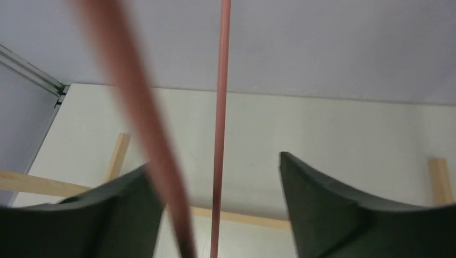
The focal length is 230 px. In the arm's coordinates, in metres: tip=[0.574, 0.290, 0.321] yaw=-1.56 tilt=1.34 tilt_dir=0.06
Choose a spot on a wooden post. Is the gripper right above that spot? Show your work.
Wooden post: pixel (443, 199)
Going straight down, the gripper lands at: (259, 209)
Gap right in the image ≈ 0.284 m
Gap up in the image ≈ 0.009 m
Image right, in the arm's axes = (cos(yaw), sin(yaw)) = (cos(-1.56), sin(-1.56)) = (0.011, -1.000)
Image up, in the arm's axes = (-sin(yaw), cos(yaw)) = (1.000, 0.011)
Move = gap right × image right + gap up × image up = 0.284 × (0.011, -1.000) + 0.009 × (1.000, 0.011) = (0.012, -0.284) m
New position = tip + move = (0.574, 0.290) + (0.012, -0.284) = (0.586, 0.006) m
Distance to move = √(0.012² + (-0.284)²) = 0.284 m
Lined up (within 0.02 m)? 0.284 ≥ 0.02, so no
